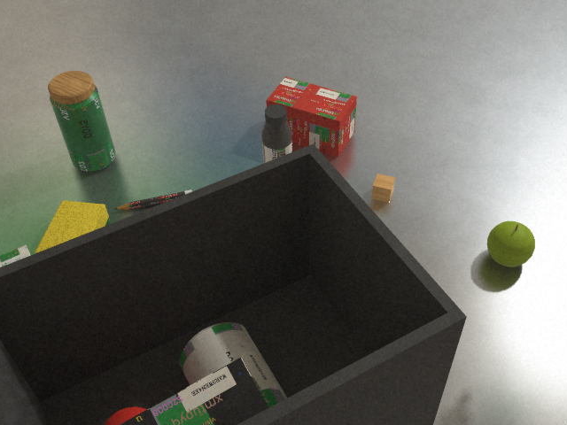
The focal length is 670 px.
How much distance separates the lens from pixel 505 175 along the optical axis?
39.34 inches

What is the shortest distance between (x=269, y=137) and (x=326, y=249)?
0.713ft

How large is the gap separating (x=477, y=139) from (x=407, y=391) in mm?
553

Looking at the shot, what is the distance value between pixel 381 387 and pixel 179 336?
1.054 ft

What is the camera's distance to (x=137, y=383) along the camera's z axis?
30.77 inches

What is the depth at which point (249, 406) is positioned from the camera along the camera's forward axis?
58.5 centimetres

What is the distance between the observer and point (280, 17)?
1.313 meters

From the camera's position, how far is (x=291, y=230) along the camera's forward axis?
796mm

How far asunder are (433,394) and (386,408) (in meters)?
0.068

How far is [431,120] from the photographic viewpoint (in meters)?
1.090

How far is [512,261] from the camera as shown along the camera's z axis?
0.853 metres

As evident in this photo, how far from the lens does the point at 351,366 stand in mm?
546

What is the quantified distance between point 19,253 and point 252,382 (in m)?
0.400

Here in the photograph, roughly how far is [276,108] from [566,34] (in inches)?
26.17

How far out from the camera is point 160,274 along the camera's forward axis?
0.728m

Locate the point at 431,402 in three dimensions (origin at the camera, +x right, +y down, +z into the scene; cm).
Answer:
(15.1, 19.4, 67.8)

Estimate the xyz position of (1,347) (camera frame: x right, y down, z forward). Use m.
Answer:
(-0.275, 0.132, 0.658)

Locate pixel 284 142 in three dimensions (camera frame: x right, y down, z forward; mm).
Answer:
(2, -97, 936)
